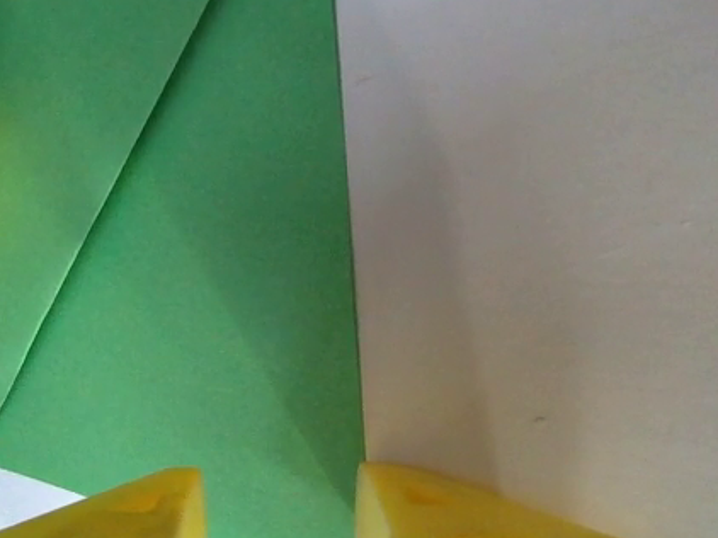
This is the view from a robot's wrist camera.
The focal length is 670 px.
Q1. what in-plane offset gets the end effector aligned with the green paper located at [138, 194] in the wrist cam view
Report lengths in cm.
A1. left: 2.2 and up: 3.3

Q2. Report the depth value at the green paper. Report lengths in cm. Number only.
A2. 10.7

